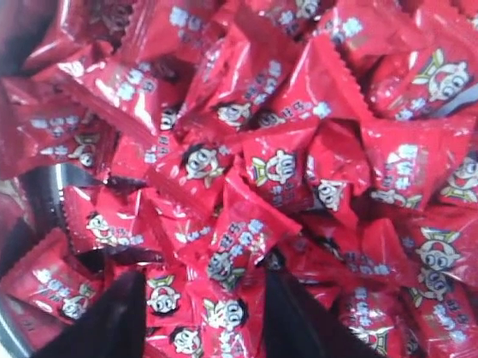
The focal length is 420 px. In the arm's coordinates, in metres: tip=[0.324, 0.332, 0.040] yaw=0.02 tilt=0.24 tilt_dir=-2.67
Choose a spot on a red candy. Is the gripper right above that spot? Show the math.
Red candy: pixel (413, 155)
Where the gripper would land: (218, 260)
Error right in the image ~ 0.055 m
Error up in the image ~ 0.035 m
Image right, in the arm's axes = (cos(yaw), sin(yaw)) = (cos(0.02), sin(0.02)) = (1.000, 0.020)
Image up, in the arm's axes = (-sin(yaw), cos(yaw)) = (-0.020, 1.000)
Move = error right * image right + error up * image up = 0.055 * (1.000, 0.020) + 0.035 * (-0.020, 1.000) = (0.054, 0.036) m
Target = tip + move = (0.324, 0.332) + (0.054, 0.036) = (0.378, 0.368) m
Length of the move = sqrt(0.054**2 + 0.036**2) = 0.065 m
Lined up (within 0.02 m)? 0.065 >= 0.02, so no
